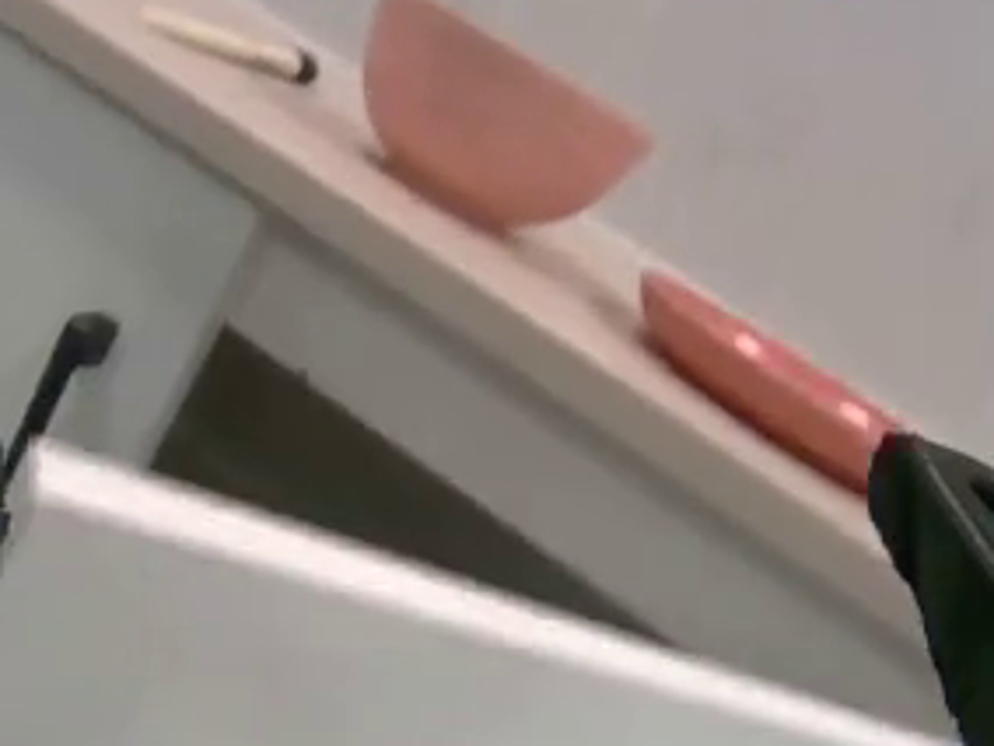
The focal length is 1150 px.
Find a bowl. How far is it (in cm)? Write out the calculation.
Location: (509, 145)
Edges: (364, 59), (595, 198)
Apparent size = √((595 - 364)² + (198 - 59)²) = 270 px
Physical size ≈ 12.0 cm
Depth = focal length × physical size / apparent size = 1150 × 12.0 / 270 = 51.1 cm
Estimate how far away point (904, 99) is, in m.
0.846
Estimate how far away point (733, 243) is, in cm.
90.6
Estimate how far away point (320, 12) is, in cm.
100.7
